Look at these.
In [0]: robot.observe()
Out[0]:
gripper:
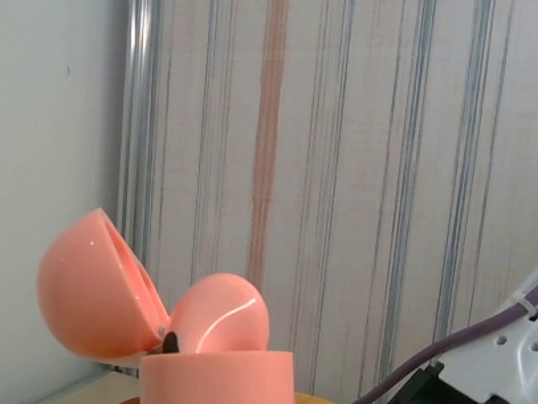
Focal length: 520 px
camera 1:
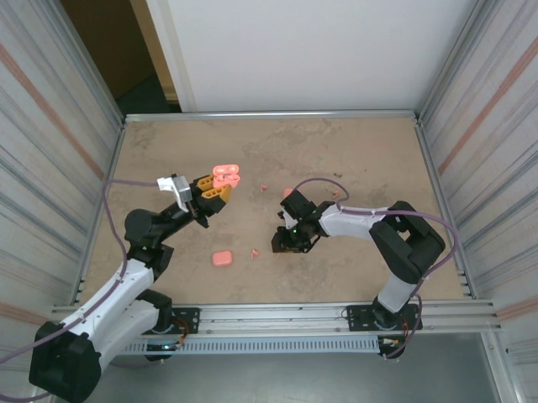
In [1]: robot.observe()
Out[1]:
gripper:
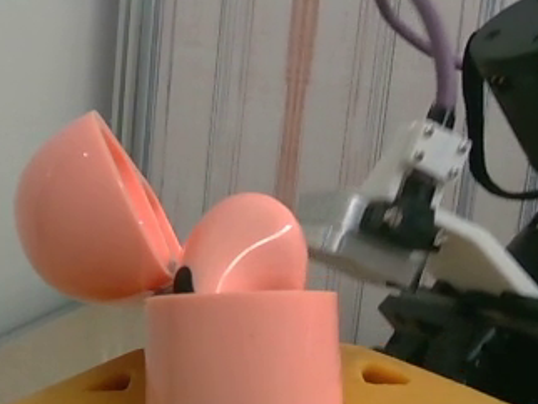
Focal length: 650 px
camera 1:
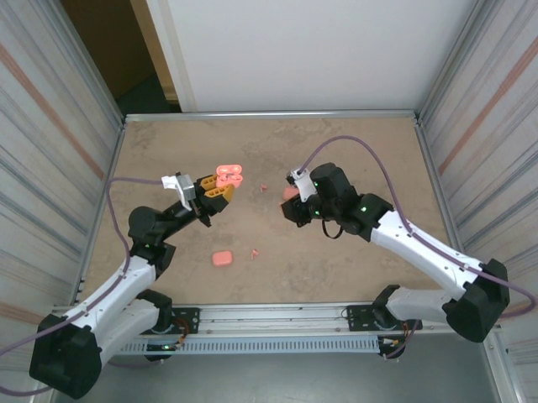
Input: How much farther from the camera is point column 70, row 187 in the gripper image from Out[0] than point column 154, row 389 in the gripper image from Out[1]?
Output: 80.9 cm
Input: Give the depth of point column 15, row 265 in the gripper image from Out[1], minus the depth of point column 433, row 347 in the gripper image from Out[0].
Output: 57.1 cm
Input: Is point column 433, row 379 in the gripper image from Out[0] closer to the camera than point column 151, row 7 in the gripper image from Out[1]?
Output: yes
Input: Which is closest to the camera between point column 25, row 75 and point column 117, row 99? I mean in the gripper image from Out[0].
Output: point column 25, row 75
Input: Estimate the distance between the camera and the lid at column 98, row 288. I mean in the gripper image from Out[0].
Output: 9.2 cm
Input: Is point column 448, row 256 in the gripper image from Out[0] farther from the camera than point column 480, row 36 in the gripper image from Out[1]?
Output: yes
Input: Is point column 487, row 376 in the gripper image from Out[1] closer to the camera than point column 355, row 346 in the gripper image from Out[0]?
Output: yes
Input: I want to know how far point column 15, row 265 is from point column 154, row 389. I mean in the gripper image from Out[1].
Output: 89.4 cm
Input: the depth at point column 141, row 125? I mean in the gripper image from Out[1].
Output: 94.2 cm
